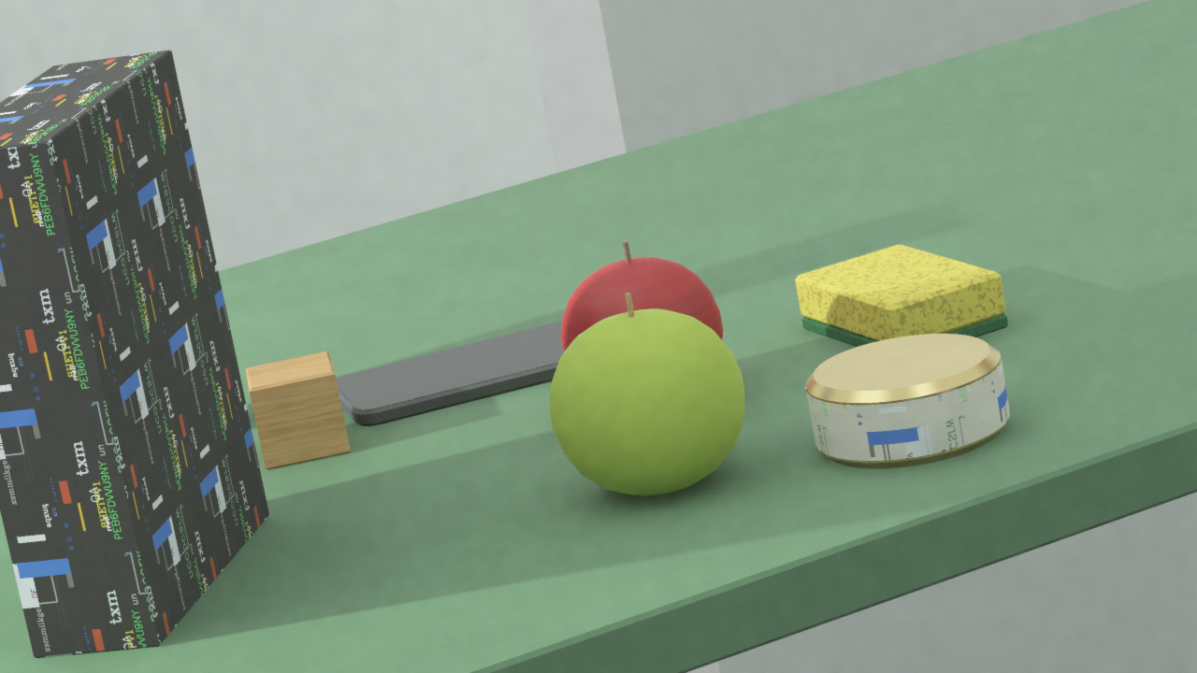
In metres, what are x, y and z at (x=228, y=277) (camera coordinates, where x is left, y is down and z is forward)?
(0.208, -0.033, 2.220)

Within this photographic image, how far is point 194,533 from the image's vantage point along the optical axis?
1675mm

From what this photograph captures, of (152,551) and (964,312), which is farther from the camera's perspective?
(964,312)

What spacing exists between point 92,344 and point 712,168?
73.6 cm

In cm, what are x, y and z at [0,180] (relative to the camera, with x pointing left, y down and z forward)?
(23.8, -6.2, 157.4)

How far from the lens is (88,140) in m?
1.606

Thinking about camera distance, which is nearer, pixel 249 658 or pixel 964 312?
pixel 249 658

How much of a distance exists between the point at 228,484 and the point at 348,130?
2.499 metres

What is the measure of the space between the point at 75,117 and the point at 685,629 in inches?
12.72

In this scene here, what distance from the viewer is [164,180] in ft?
5.529

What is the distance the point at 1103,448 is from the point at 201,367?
1.273 feet

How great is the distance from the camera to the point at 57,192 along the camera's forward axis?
61.81 inches

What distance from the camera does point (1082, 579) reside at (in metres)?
3.671

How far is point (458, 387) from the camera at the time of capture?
1.887m

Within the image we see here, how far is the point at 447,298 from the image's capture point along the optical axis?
82.14 inches

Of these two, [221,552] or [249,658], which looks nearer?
[249,658]

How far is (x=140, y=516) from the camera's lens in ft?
5.304
